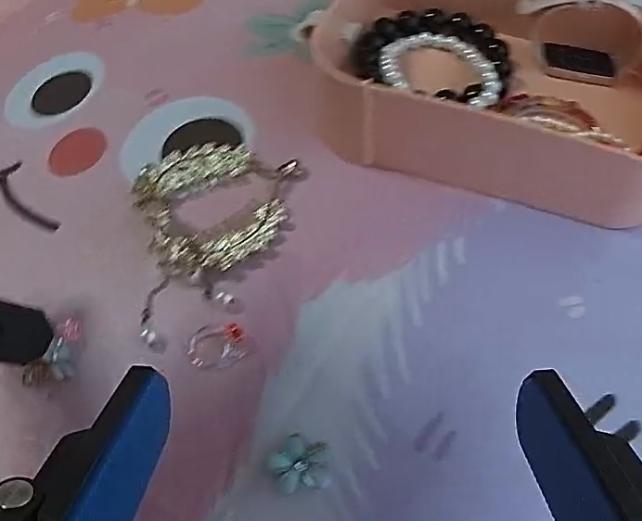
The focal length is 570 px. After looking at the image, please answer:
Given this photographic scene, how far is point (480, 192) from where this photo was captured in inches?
9.70

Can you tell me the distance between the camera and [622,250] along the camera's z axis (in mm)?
227

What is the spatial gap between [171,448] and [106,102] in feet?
0.655

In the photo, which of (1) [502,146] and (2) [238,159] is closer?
(1) [502,146]

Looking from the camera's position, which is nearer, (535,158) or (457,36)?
(535,158)

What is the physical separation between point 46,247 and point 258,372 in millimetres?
121

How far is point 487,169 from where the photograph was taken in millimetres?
233

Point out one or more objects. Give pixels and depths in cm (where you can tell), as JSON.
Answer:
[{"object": "pink tray", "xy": [504, 164], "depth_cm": 22.7}, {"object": "blue flower ring", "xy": [59, 358]}, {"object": "red stone", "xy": [217, 345], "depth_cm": 21.6}, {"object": "gold leaf hair comb", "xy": [212, 207], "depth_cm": 25.2}]

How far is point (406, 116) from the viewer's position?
0.225 metres

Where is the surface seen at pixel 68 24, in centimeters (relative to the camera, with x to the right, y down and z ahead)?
(-18.1, -16.4, 35.0)

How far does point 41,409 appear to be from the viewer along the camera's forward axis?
0.204 meters

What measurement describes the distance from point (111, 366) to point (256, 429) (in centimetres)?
6.4

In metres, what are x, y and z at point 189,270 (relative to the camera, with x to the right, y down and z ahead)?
(-0.053, 0.004, 0.226)

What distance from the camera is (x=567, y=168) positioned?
0.214 m

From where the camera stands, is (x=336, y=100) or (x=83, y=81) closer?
(x=336, y=100)

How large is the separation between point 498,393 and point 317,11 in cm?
25.3

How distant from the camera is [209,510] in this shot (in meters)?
0.182

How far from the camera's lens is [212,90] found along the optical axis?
0.971ft
